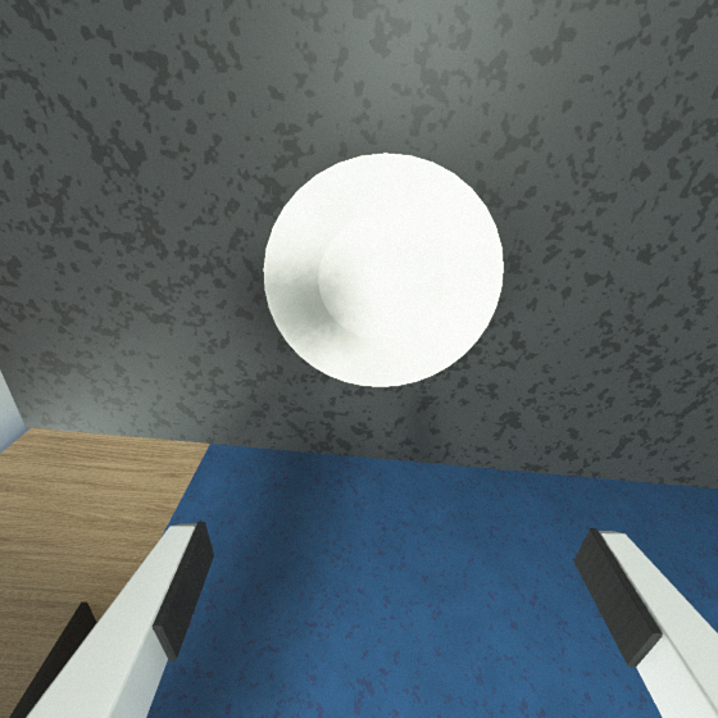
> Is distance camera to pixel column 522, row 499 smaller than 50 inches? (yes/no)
Yes.
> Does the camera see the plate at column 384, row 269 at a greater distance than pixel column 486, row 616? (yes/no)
No.
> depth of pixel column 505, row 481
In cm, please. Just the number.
78.8
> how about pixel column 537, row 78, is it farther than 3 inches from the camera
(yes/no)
Yes.
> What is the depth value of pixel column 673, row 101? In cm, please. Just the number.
18.9
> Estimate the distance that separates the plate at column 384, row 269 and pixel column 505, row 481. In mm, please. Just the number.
707
